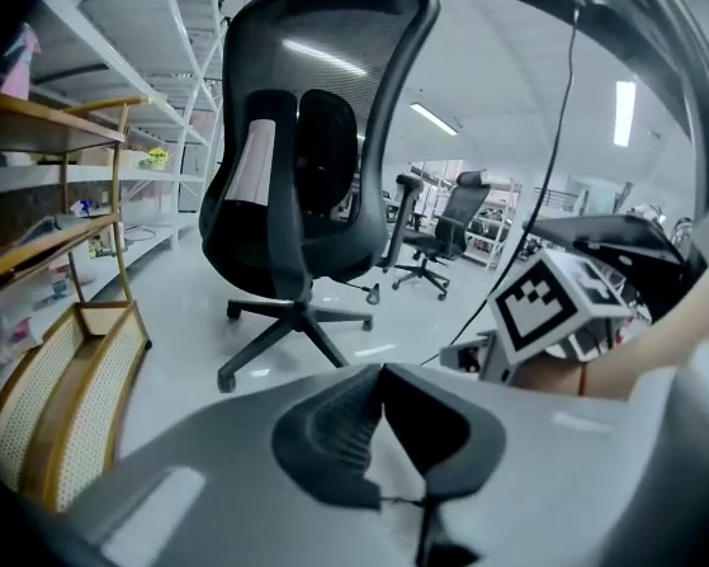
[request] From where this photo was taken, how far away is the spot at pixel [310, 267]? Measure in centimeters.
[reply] It's about 34.3cm away.
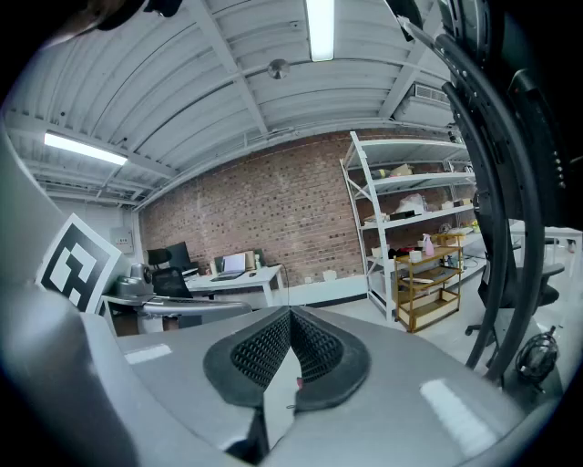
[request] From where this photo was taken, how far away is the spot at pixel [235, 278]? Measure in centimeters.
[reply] It's about 142.2cm away.
